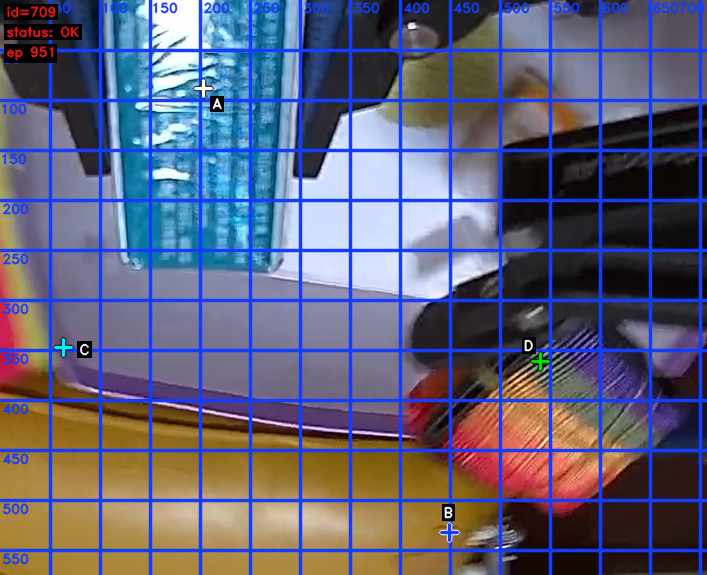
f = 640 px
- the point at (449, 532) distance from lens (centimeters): 30.6
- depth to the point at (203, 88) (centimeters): 9.5
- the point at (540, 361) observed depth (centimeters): 11.5
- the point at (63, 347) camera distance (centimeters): 27.6
